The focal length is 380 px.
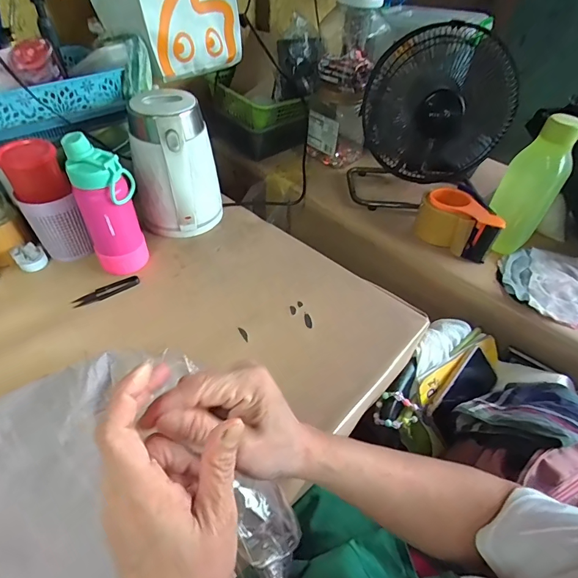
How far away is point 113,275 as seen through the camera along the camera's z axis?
0.622m

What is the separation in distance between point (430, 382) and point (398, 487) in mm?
324

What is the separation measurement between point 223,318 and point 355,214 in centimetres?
40.0

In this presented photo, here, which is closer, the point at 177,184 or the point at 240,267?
the point at 177,184

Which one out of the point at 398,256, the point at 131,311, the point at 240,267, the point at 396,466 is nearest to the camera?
the point at 396,466

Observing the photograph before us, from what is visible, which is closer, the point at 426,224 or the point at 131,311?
the point at 131,311

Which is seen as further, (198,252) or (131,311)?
(198,252)

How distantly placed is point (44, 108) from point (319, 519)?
2.365 feet

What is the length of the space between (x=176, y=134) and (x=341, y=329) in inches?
14.79

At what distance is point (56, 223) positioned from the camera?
600 millimetres

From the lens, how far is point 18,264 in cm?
62.1

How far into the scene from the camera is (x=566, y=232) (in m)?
0.793

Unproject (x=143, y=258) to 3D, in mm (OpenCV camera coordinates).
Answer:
(-246, -51, 652)

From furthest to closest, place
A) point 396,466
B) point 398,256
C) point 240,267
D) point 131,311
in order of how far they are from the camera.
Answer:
1. point 398,256
2. point 240,267
3. point 131,311
4. point 396,466

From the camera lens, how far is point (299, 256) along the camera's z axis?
0.674m

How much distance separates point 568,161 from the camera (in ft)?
2.062

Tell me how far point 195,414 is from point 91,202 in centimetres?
41.7

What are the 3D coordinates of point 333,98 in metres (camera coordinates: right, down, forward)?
(0.099, -0.422, 0.848)

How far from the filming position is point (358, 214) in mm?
822

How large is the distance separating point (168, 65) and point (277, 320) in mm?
513

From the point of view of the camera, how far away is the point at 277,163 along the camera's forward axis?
1.004 m

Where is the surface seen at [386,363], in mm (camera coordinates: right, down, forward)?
(141, 107, 556)

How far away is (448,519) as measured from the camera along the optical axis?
318 millimetres
